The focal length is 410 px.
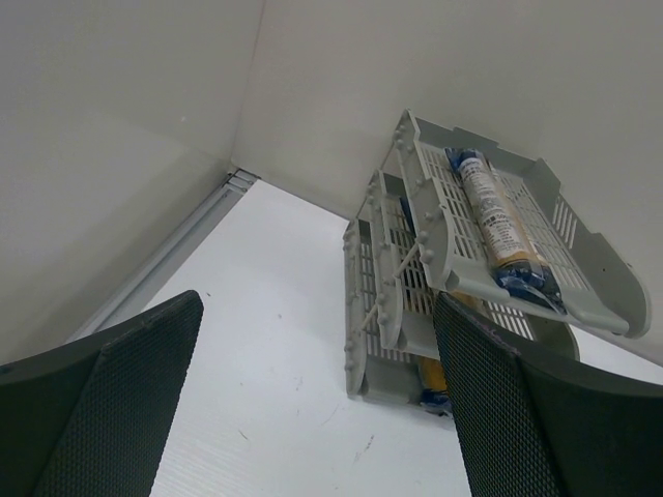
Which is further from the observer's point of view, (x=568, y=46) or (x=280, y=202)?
(x=280, y=202)

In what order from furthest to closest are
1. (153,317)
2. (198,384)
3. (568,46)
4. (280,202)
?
(280,202) > (568,46) > (198,384) > (153,317)

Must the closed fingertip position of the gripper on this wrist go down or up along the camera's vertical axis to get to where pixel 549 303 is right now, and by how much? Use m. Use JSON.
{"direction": "down", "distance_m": 0.034}

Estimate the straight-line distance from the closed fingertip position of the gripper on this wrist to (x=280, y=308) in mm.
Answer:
433

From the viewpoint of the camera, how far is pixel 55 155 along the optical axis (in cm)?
34.7

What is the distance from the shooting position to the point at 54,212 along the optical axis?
377mm

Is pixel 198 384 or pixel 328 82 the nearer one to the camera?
pixel 198 384

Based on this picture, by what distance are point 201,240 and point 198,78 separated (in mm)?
231

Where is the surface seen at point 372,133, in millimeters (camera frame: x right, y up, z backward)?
(70, 203, -692)

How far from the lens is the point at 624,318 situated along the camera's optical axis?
42.4 cm

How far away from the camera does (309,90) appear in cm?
67.5

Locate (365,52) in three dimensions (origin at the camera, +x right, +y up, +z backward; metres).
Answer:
(0.051, 0.305, -0.617)

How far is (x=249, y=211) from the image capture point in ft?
2.309

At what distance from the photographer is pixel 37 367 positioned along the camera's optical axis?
78 millimetres

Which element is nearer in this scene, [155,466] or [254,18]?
[155,466]

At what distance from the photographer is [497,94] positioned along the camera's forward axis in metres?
0.606

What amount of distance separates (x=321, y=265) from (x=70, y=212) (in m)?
0.365

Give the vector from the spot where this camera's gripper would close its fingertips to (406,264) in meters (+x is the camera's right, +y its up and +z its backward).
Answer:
(0.088, 0.003, -0.296)

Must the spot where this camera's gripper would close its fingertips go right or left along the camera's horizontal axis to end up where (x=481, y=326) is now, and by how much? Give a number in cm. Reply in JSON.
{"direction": "right", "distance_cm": 4.5}

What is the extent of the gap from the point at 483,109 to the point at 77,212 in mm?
566

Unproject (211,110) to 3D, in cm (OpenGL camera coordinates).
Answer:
(-17.9, 21.3, -60.7)

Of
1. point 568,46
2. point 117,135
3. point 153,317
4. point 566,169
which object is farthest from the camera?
point 566,169

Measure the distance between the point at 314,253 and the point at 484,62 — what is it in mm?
385

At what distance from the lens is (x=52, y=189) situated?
0.362m

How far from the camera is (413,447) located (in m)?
0.487

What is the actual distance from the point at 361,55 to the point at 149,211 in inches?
15.37

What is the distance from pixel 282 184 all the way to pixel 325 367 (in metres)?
0.402
